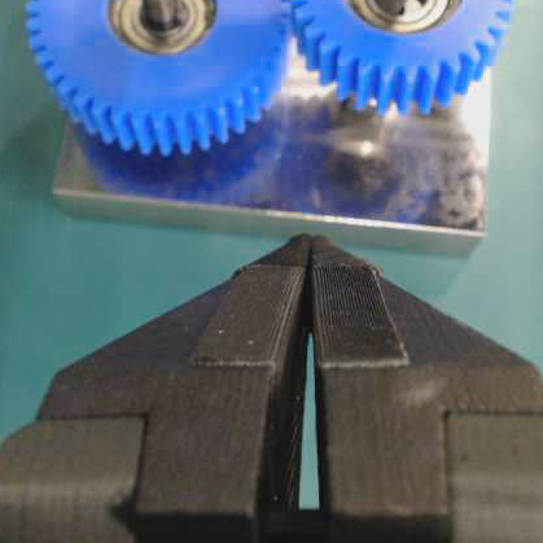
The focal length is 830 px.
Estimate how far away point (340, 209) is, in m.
0.28
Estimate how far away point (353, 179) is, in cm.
28.7
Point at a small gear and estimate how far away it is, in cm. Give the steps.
Location: (419, 56)
Endpoints: (293, 16), (509, 16)
Apparent size = 509 - 293 = 216 px
Physical size ≈ 6.0 cm
Depth = focal length × physical size / apparent size = 830 × 6.0 / 216 = 23.1 cm
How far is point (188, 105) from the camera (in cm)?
24.3
